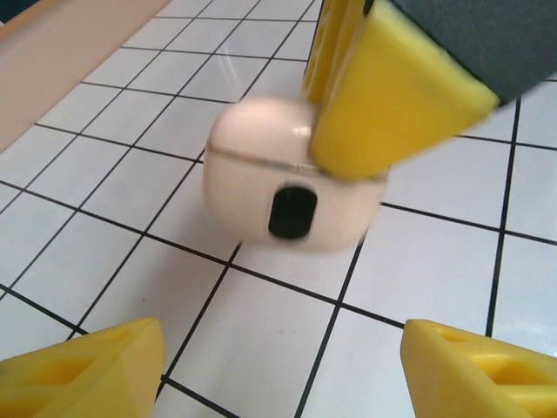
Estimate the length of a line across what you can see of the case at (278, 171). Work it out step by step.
Actual size ≈ 5.2 cm
Edges: (204, 162), (386, 186)
Size in pixels = √((386 - 204)² + (186 - 162)²) = 184 px
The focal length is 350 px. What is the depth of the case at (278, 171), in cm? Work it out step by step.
Depth = focal length · actual size / size in pixels = 350 · 5.2 / 184 = 9.9 cm
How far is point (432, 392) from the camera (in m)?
0.072
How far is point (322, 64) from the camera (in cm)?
10.4
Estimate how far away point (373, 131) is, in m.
0.079
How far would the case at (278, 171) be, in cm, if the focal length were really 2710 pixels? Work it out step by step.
Depth = focal length · actual size / size in pixels = 2710 · 5.2 / 184 = 76.6 cm
